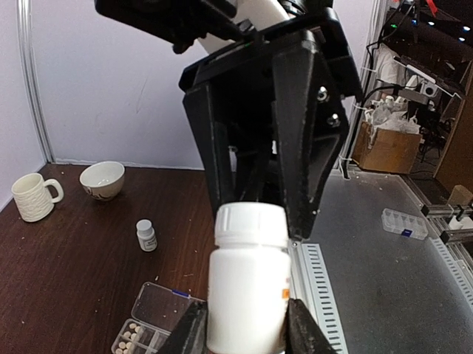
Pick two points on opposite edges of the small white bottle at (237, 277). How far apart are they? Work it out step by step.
True size ≈ 2.9 cm
Opposite edges: (209, 276), (289, 281)
Size in the image = √((289 - 209)² + (281 - 276)²) = 80 px
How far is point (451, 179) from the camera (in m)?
2.074
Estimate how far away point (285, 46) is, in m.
0.098
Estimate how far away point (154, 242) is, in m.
0.445
